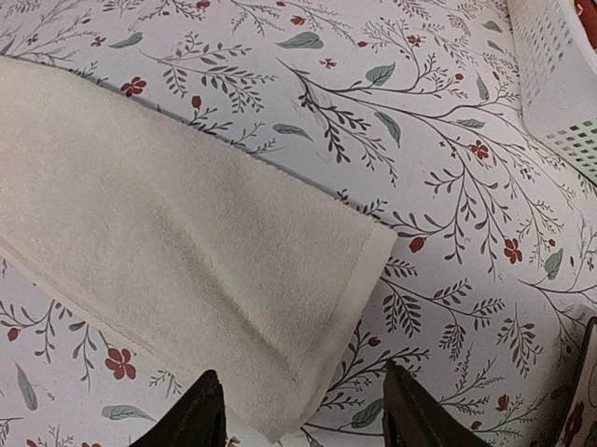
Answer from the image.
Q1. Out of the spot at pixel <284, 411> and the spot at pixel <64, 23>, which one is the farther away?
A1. the spot at pixel <64, 23>

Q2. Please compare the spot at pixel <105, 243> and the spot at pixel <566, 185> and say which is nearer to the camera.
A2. the spot at pixel <105, 243>

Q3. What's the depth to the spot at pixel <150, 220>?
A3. 15.7 cm

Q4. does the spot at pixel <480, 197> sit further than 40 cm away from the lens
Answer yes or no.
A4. no

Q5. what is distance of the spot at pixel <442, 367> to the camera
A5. 15.8 cm

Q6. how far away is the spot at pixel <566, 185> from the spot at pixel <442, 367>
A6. 19.8 cm

